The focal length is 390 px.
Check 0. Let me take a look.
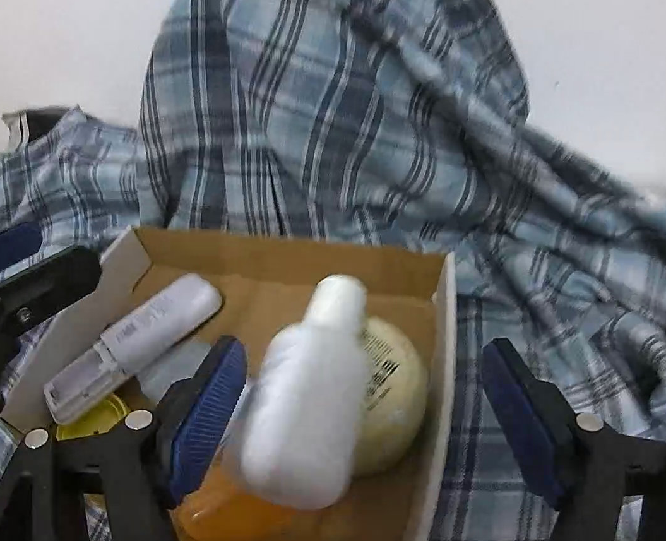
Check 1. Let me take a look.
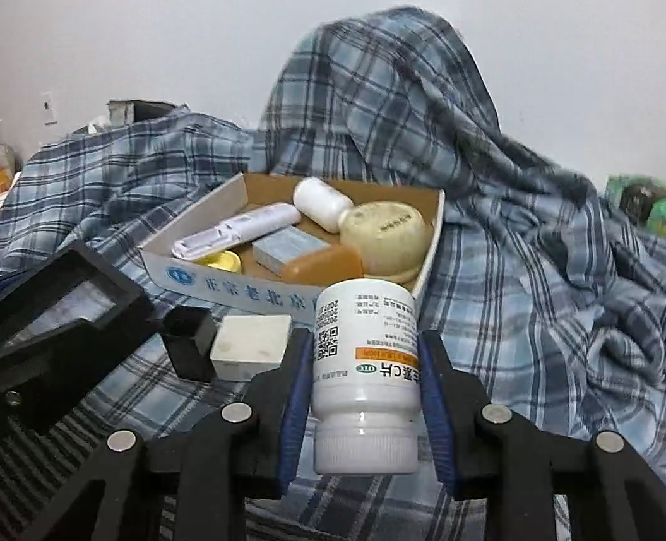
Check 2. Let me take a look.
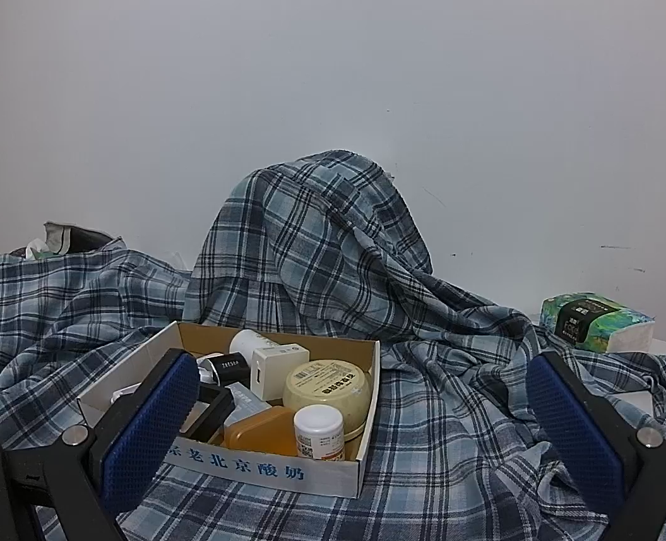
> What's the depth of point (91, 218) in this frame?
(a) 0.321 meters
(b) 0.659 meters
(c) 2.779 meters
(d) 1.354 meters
(b)
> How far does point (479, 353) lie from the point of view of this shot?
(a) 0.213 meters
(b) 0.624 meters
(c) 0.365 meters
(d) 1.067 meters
(c)
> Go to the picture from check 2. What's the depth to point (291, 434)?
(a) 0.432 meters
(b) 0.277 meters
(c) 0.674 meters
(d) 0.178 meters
(b)
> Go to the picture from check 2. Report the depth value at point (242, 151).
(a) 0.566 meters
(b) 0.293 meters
(a)
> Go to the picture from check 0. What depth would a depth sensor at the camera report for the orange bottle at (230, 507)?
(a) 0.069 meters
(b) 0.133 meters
(b)
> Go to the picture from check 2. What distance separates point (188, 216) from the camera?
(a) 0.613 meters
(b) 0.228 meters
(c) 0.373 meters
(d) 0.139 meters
(a)
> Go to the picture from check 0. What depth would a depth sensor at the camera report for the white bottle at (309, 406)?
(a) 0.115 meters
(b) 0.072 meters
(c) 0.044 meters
(a)
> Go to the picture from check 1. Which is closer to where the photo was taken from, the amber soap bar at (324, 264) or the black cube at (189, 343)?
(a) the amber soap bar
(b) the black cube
(b)
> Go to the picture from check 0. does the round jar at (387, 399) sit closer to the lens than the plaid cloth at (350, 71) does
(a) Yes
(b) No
(a)
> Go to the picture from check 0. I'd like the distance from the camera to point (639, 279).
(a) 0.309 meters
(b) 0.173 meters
(b)
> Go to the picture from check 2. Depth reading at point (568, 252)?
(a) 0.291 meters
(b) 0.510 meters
(b)
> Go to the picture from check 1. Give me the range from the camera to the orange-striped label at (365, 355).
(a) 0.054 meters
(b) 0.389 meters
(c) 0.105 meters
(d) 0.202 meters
(c)
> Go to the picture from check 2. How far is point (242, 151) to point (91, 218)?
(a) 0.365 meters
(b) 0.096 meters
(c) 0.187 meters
(a)
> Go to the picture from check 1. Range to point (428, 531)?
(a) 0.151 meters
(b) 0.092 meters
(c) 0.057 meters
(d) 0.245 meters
(a)
